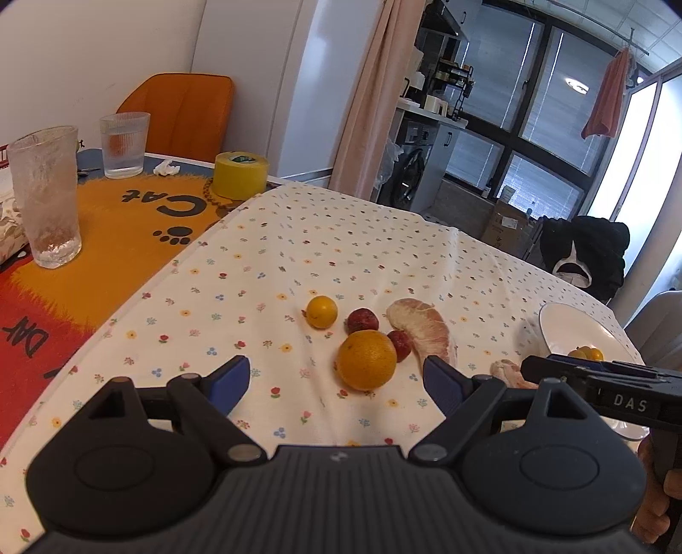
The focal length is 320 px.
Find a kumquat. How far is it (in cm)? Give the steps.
Pixel: (322, 312)
Edges: (314, 327), (329, 297)
Size in pixels = √((329 - 314)² + (327 - 297)²) = 34 px
Real size ≈ 2.6 cm
Depth = focal length × real size / size in pixels = 320 × 2.6 / 34 = 24.5 cm
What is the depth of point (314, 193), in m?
0.487
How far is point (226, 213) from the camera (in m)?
0.376
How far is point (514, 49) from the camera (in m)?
1.864
